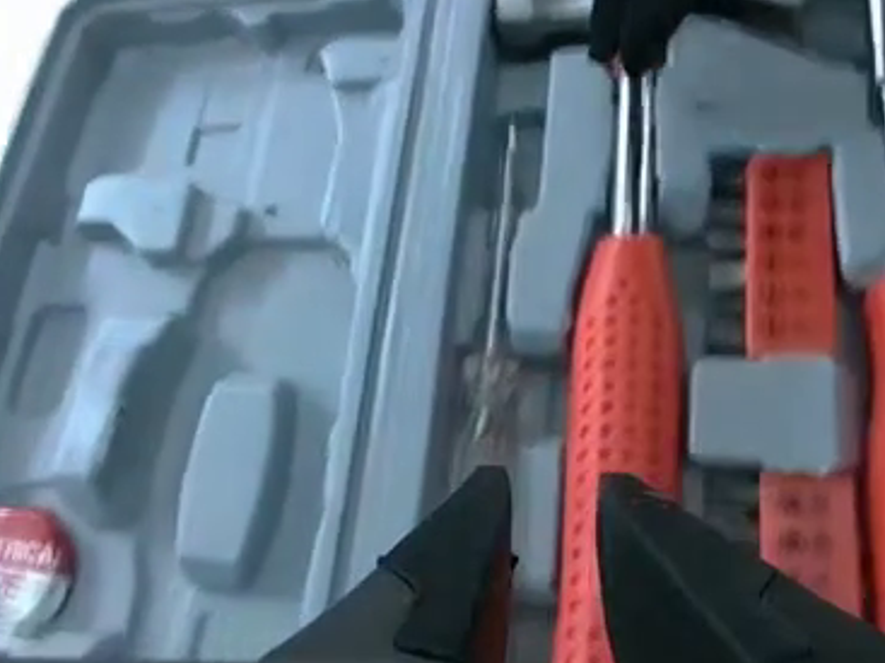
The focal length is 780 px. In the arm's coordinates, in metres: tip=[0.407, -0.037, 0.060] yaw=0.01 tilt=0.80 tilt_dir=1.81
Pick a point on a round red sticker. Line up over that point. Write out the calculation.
Round red sticker: at (18, 565)
Where the gripper would land: (586, 569)
Offset right in the picture ≈ -0.135 m
Offset up in the picture ≈ 0.007 m
Picture right, in the arm's axes = (cos(yaw), sin(yaw)) = (cos(0.01), sin(0.01)) = (1.000, 0.010)
Picture up, in the arm's axes = (-sin(yaw), cos(yaw)) = (-0.010, 1.000)
Move = offset right × picture right + offset up × picture up = -0.135 × (1.000, 0.010) + 0.007 × (-0.010, 1.000) = (-0.135, 0.006) m
Target = tip + move = (0.407, -0.037) + (-0.135, 0.006) = (0.272, -0.031) m
Length of the move = √((-0.135)² + 0.006²) = 0.135 m
Lined up already (within 0.02 m)? 0.135 ≥ 0.02, so no
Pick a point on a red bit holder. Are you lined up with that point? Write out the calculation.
Red bit holder: at (789, 345)
Where the gripper would land: (586, 569)
Offset right in the picture ≈ 0.045 m
Offset up in the picture ≈ 0.045 m
Picture right, in the arm's axes = (cos(yaw), sin(yaw)) = (cos(0.01), sin(0.01)) = (1.000, 0.010)
Picture up, in the arm's axes = (-sin(yaw), cos(yaw)) = (-0.010, 1.000)
Move = offset right × picture right + offset up × picture up = 0.045 × (1.000, 0.010) + 0.045 × (-0.010, 1.000) = (0.045, 0.045) m
Target = tip + move = (0.407, -0.037) + (0.045, 0.045) = (0.452, 0.008) m
Length of the move = √(0.045² + 0.045²) = 0.064 m
Lined up (within 0.02 m)? 0.064 ≥ 0.02, so no
